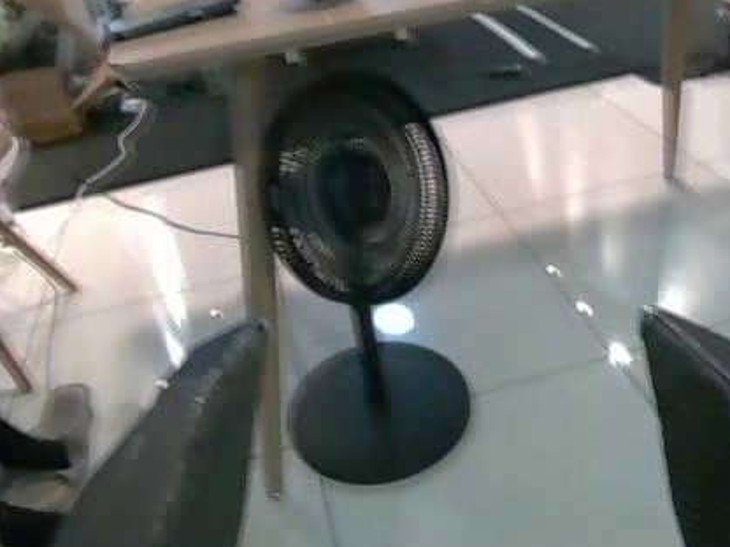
In this photo, of the spot at pixel (218, 437) and the spot at pixel (9, 355), the one closer to the camera is the spot at pixel (218, 437).
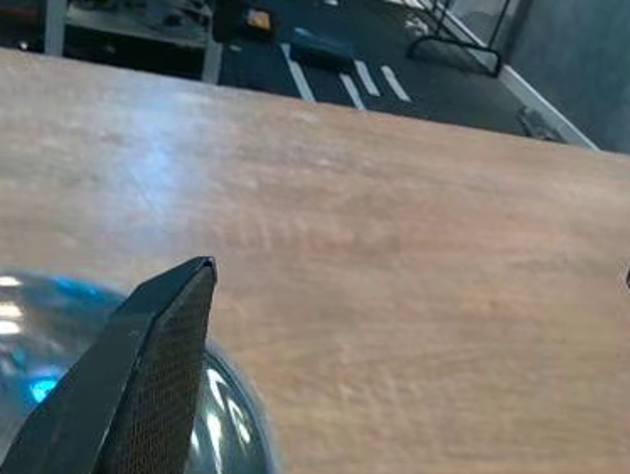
In this photo, of the spot at pixel (81, 380) and the spot at pixel (282, 377), the one closer to the camera is the spot at pixel (81, 380).
